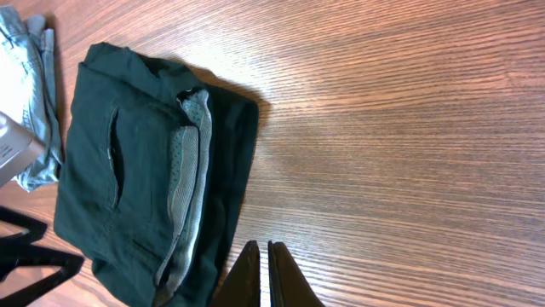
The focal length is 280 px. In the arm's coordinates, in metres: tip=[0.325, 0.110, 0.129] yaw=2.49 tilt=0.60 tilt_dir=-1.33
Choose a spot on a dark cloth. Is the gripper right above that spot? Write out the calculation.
Dark cloth: pixel (112, 221)
Where the gripper would land: (353, 186)
Error right in the picture ~ -0.258 m
Error up in the picture ~ -0.058 m
Picture right, in the arm's axes = (cos(yaw), sin(yaw)) = (cos(2.49), sin(2.49)) = (-0.795, 0.606)
Picture up, in the arm's axes = (-sin(yaw), cos(yaw)) = (-0.606, -0.795)
Move = error right * picture right + error up * picture up = -0.258 * (-0.795, 0.606) + (-0.058) * (-0.606, -0.795) = (0.240, -0.110) m
Goal = tip + move = (0.325, 0.110) + (0.240, -0.110) = (0.565, 0.000) m
Length of the move = sqrt(0.240**2 + (-0.110)**2) = 0.264 m
Lined up (within 0.02 m)? 0.264 >= 0.02, so no
